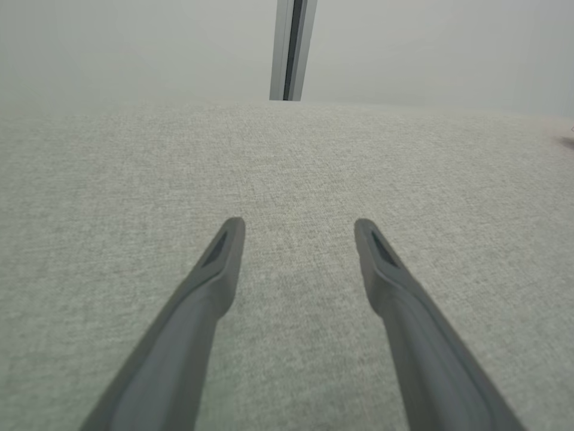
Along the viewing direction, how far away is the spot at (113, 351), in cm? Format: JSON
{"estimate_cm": 10.0}
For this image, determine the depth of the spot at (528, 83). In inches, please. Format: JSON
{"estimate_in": 28.8}
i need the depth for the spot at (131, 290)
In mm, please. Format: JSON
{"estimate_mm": 117}
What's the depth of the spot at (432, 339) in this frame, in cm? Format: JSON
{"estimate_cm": 6.1}
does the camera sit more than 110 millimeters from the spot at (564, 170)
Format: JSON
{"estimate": true}
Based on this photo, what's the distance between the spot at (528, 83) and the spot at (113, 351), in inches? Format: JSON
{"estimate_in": 41.1}
